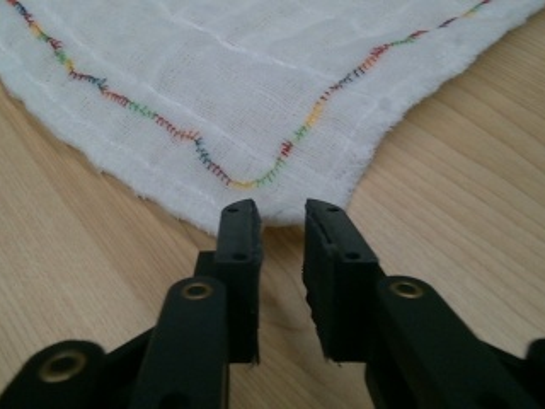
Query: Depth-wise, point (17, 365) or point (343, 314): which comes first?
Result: point (343, 314)
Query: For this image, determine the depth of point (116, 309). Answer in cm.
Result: about 12.3 cm
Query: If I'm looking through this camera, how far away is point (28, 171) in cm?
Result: about 14.6 cm
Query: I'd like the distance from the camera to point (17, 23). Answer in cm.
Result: about 18.7 cm
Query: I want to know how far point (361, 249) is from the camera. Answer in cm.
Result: about 7.7 cm
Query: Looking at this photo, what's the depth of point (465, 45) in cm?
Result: about 18.0 cm
